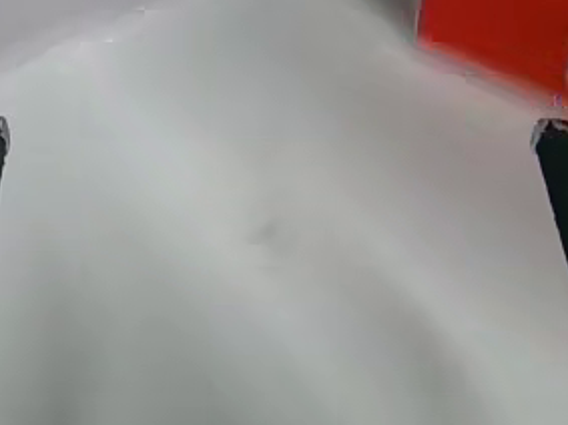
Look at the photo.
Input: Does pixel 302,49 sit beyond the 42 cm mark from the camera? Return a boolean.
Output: False
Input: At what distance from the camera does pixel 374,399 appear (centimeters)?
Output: 16.9 cm or so.
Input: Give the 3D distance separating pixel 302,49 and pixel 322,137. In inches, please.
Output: Just about 1.6 in.
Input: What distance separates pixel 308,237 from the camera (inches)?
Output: Approximately 7.8 in.
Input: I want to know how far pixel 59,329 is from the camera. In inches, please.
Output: I'd estimate 7.0 in.
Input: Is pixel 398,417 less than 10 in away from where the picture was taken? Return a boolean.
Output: True
